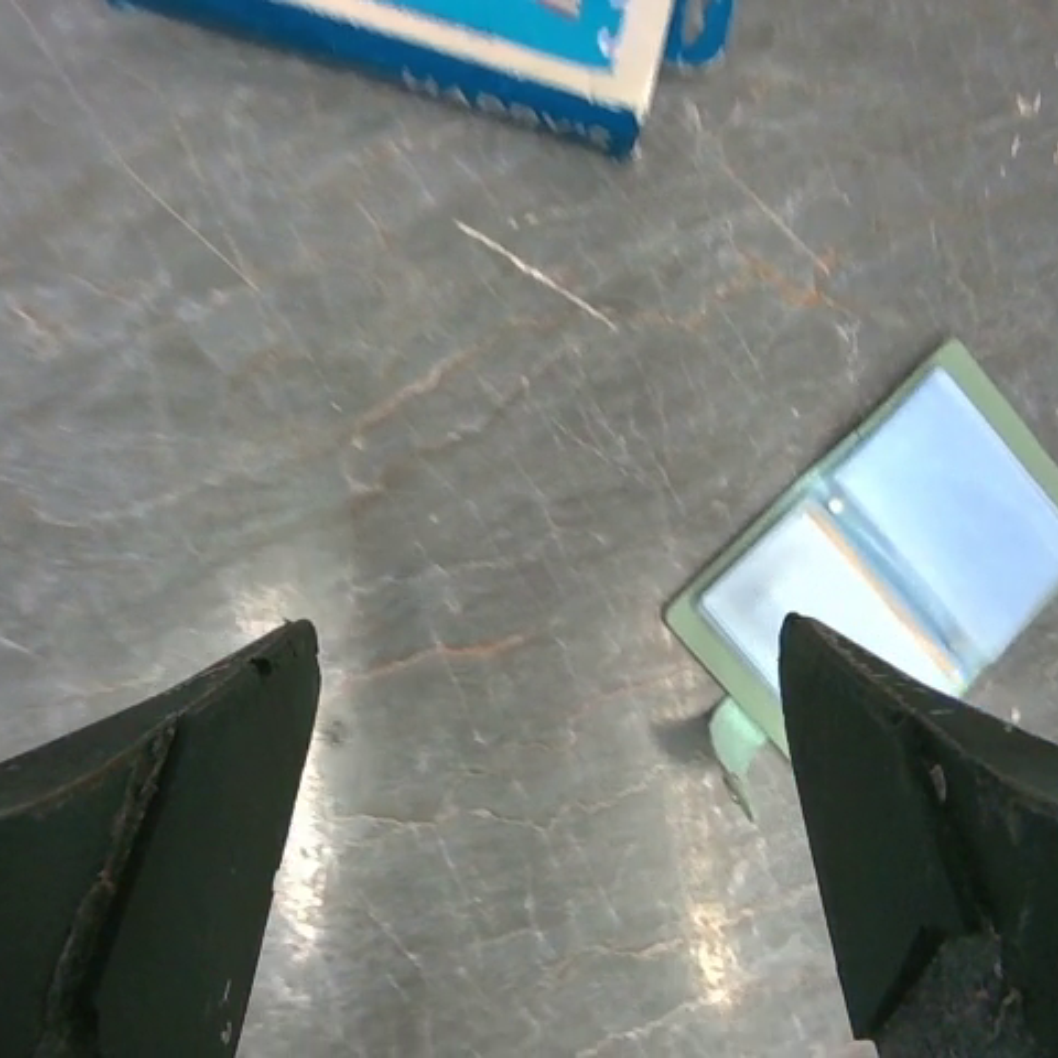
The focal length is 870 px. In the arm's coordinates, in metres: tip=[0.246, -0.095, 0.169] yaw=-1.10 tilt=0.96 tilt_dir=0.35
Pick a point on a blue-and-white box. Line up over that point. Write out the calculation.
Blue-and-white box: pixel (567, 67)
Going straight down, the gripper lands at: (476, 625)
Gap right in the image ~ 0.027 m
Gap up in the image ~ 0.187 m
Image right, in the arm's axes = (cos(yaw), sin(yaw)) = (cos(-1.10), sin(-1.10)) = (0.454, -0.891)
Image up, in the arm's axes = (-sin(yaw), cos(yaw)) = (0.891, 0.454)
Move = gap right * image right + gap up * image up = 0.027 * (0.454, -0.891) + 0.187 * (0.891, 0.454) = (0.179, 0.061) m
Goal = tip + move = (0.246, -0.095) + (0.179, 0.061) = (0.425, -0.034) m
Length of the move = sqrt(0.179**2 + 0.061**2) = 0.189 m
Lined up before moving (within 0.02 m)? 0.189 >= 0.02, so no
